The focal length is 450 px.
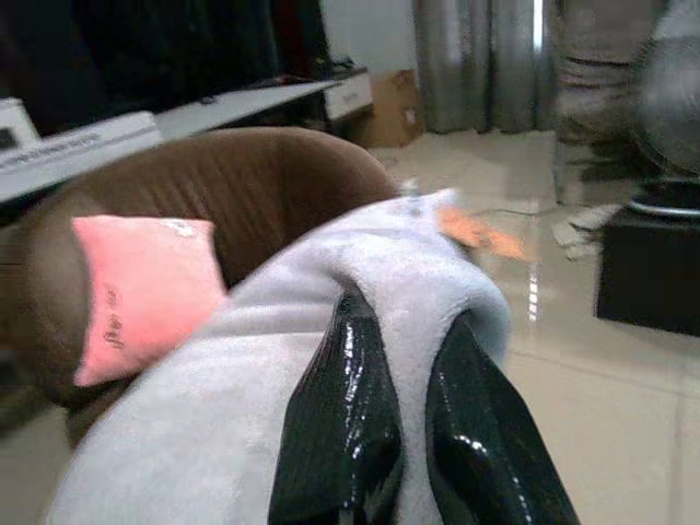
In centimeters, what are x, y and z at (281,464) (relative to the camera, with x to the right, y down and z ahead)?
(-1.0, 2.7, 6.0)

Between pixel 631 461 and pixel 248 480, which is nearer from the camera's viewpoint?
pixel 248 480

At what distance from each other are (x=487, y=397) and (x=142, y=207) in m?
1.04

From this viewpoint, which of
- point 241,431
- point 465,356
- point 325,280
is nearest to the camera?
point 465,356

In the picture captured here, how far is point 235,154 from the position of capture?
1.06 meters

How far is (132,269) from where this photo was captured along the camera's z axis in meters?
0.82

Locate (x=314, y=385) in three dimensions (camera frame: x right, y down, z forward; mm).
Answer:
(-6, 18, 66)

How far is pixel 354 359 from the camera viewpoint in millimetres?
67

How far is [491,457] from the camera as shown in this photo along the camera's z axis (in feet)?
0.19

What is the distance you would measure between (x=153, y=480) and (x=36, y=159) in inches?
58.91

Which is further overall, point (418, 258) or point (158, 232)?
point (158, 232)

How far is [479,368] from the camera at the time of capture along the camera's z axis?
0.07 m

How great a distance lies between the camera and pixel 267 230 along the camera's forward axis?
3.511 ft

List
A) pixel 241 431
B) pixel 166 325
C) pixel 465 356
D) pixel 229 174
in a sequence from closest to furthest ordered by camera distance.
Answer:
1. pixel 465 356
2. pixel 241 431
3. pixel 166 325
4. pixel 229 174

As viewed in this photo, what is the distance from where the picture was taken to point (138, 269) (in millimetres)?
825

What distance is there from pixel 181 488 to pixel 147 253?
84.5 centimetres

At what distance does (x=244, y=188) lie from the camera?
1.05 meters

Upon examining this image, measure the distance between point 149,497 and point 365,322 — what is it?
0.06 meters

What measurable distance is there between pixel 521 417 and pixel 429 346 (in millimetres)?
16

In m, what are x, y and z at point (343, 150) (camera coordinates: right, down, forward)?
(-0.023, -0.251, 1.002)

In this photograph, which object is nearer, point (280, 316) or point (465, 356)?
point (465, 356)

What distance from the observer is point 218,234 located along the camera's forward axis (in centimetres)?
103.6
